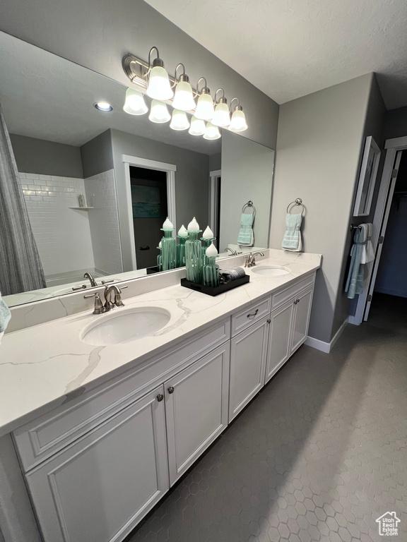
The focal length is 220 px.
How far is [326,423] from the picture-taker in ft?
4.71

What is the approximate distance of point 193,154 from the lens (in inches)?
61.3

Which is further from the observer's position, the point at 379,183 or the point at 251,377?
the point at 379,183

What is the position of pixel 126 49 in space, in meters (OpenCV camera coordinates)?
(-0.36, -1.03, 1.02)

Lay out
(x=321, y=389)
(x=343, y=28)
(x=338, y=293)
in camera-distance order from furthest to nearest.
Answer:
(x=338, y=293)
(x=321, y=389)
(x=343, y=28)

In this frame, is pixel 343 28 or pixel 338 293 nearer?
pixel 343 28

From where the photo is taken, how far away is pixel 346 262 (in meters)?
2.07

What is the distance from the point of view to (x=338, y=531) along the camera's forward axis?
949mm

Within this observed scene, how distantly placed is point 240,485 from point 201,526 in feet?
0.81

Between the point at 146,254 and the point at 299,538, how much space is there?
1515 millimetres

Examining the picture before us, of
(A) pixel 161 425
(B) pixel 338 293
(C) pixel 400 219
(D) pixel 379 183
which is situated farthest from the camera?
(C) pixel 400 219

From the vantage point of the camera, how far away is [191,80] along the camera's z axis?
1.31 m

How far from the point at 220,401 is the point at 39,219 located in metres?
1.24

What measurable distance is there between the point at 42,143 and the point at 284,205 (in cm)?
193

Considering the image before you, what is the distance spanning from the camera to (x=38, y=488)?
58cm

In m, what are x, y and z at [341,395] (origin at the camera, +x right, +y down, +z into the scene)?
(1.04, 0.94, 1.66)

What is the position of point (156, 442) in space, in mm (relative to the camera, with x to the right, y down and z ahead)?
(-186, 679, 870)

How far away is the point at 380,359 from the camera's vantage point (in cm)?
206

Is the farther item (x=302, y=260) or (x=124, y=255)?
(x=302, y=260)

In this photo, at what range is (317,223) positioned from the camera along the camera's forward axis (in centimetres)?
199

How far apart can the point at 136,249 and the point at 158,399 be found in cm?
82

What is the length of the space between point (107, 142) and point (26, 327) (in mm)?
946

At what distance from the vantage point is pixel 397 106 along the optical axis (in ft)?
6.91
